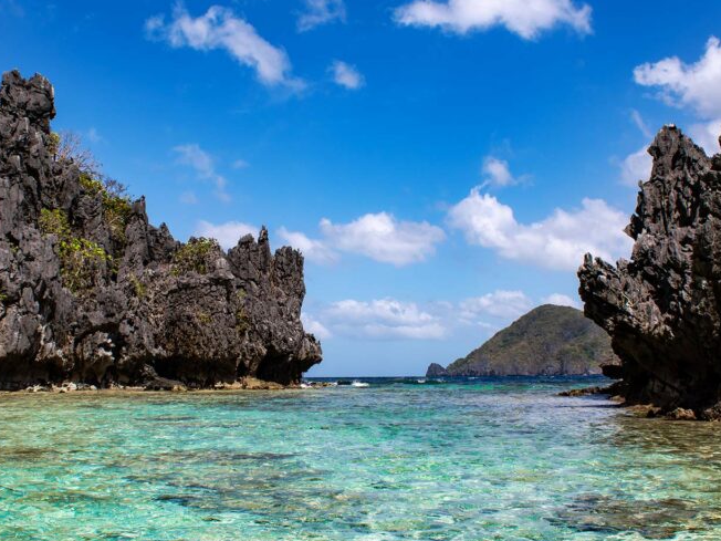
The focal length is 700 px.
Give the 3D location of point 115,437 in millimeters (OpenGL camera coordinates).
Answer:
(-6390, -4350, -17779)

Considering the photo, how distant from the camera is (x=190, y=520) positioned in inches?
343

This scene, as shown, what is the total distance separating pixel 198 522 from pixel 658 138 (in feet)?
88.0

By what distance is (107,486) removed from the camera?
10.8 meters

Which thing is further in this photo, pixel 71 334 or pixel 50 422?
pixel 71 334

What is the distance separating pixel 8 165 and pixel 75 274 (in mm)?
9154

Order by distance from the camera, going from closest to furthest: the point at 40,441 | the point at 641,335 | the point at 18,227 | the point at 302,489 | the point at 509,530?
the point at 509,530 < the point at 302,489 < the point at 40,441 < the point at 641,335 < the point at 18,227

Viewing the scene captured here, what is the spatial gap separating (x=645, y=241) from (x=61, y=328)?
3762 centimetres

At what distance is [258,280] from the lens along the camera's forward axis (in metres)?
69.1

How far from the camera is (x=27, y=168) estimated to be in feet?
163

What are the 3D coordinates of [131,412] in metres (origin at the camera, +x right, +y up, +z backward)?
(-9.25, -5.70, -27.52)

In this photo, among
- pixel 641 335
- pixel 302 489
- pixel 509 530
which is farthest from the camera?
pixel 641 335

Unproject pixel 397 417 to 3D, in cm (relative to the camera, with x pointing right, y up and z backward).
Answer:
(143, -581, -2753)

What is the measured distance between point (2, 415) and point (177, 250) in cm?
4110

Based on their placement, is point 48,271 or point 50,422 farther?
point 48,271

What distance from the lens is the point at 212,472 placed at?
40.6ft

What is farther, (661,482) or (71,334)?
(71,334)

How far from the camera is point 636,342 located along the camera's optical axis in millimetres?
27145

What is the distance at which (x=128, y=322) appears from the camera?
174 feet

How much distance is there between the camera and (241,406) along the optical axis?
33467 mm

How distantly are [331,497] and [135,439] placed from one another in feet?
29.1

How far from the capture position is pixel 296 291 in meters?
74.1

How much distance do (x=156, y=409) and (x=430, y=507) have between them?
2199cm
